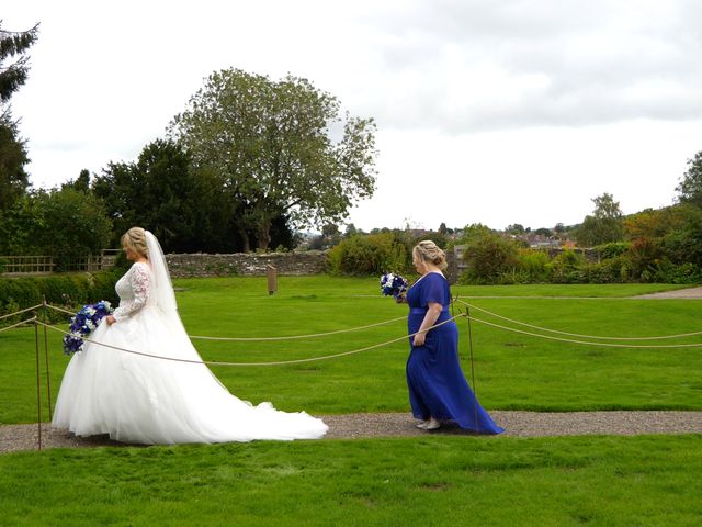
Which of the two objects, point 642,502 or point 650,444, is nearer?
point 642,502

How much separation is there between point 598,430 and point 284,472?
3564 millimetres

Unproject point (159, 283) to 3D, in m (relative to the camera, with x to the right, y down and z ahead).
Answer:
(-2.03, 0.21, 8.72)

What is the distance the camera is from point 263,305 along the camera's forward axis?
2627 cm

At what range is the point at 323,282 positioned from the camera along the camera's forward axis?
129ft

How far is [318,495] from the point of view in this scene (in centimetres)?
642

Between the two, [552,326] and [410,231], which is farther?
[410,231]

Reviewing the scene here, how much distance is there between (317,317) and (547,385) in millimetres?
11238

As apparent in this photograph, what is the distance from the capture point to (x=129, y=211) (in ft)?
162

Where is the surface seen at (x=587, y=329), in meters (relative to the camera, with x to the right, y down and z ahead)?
(5.28, 1.48, 18.39)

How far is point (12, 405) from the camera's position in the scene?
10461mm

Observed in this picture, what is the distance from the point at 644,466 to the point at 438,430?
2.30m

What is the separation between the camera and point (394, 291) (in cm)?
968

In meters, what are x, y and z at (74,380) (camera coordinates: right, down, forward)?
(-2.86, 1.21, 8.51)

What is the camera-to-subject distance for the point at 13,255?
31.7 metres

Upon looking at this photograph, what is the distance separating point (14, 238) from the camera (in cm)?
3111

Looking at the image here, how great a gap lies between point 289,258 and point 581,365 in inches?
1265

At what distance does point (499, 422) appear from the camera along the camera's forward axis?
30.3ft

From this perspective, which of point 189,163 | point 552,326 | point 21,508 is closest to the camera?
point 21,508

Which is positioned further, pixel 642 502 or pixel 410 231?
pixel 410 231

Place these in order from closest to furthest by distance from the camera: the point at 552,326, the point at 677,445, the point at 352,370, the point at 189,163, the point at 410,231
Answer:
the point at 677,445
the point at 352,370
the point at 552,326
the point at 410,231
the point at 189,163

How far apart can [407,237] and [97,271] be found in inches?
651

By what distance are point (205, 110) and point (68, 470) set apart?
52.8 m
